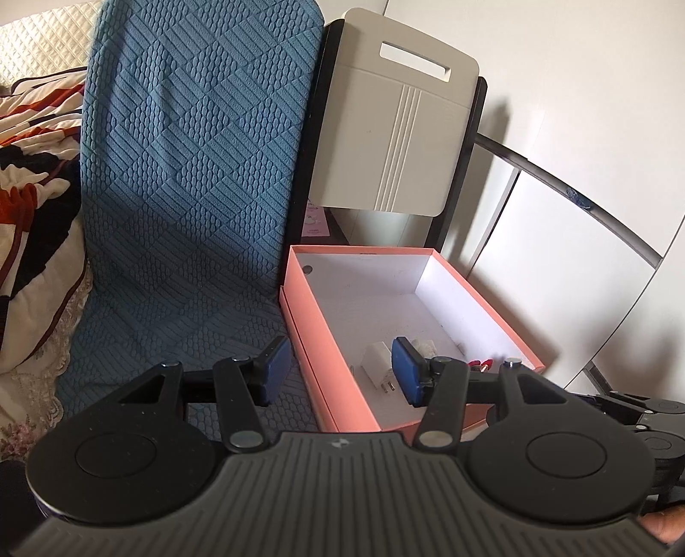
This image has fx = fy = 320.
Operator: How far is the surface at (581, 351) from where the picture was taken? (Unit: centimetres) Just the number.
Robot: 45.9
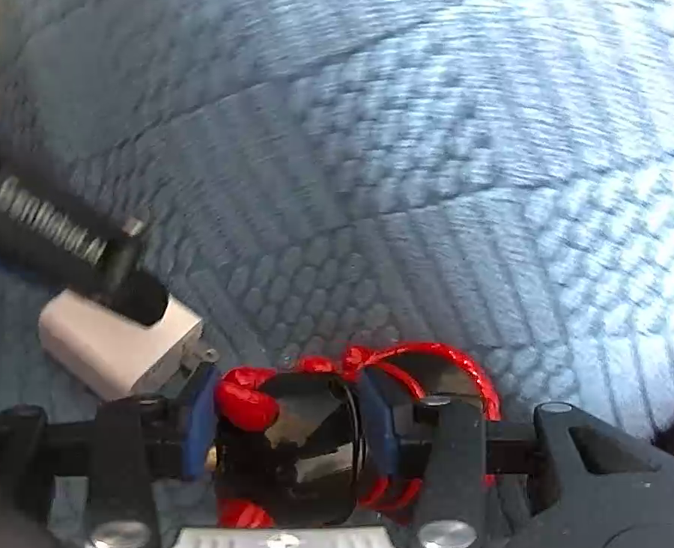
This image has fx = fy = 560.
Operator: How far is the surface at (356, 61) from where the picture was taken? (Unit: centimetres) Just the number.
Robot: 17.7
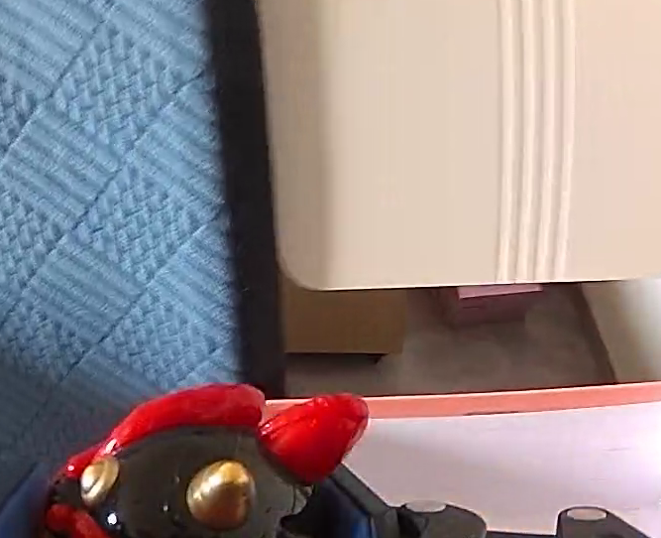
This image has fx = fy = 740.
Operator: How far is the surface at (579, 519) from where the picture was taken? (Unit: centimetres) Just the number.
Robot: 9.1
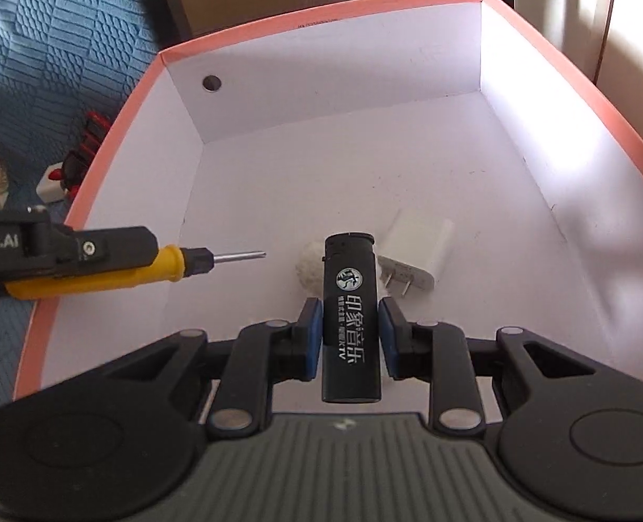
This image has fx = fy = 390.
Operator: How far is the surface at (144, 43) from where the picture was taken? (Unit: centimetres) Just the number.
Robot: 31.6
